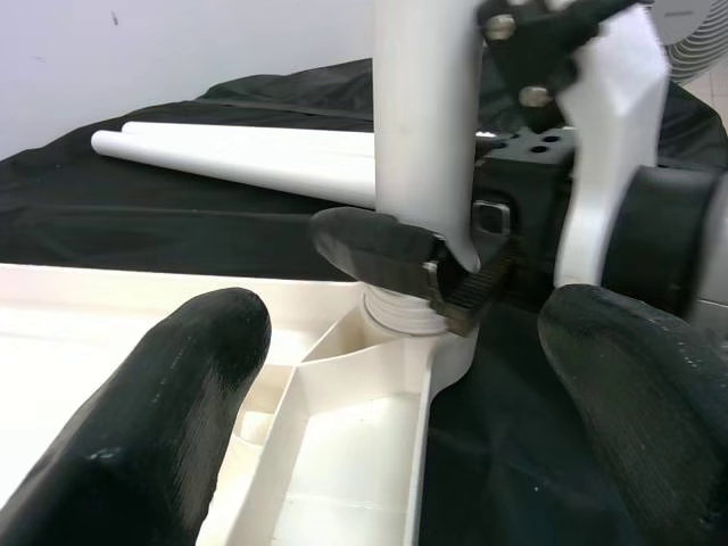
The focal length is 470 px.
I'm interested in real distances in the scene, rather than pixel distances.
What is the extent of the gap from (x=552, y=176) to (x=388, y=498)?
0.437ft

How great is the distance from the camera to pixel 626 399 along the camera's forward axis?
0.241ft

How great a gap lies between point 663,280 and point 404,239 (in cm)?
7.1

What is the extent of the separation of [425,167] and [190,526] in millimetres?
114

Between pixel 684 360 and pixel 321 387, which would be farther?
pixel 321 387

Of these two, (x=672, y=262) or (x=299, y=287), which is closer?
(x=672, y=262)

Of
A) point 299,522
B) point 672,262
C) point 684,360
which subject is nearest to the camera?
point 684,360

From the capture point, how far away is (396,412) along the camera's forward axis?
19.8 centimetres

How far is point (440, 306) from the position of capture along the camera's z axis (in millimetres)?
139

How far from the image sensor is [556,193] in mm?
138

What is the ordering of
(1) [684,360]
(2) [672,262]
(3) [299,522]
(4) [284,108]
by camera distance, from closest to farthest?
(1) [684,360]
(2) [672,262]
(3) [299,522]
(4) [284,108]

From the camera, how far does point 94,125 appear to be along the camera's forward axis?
44.9cm

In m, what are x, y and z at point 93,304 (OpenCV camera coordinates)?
(-0.161, 0.019, 0.266)

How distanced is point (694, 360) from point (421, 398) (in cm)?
13.2

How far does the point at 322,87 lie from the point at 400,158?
469 millimetres

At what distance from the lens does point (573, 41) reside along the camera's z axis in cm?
10.2

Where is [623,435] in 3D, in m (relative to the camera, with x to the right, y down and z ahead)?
(0.041, 0.026, 0.074)

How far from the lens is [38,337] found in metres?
0.26

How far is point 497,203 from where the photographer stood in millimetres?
150

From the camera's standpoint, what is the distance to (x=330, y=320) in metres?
0.22

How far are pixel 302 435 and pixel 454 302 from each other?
9.7 centimetres

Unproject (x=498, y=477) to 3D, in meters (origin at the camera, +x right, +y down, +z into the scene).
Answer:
(0.049, 0.079, 0.175)

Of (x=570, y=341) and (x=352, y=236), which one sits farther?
(x=352, y=236)
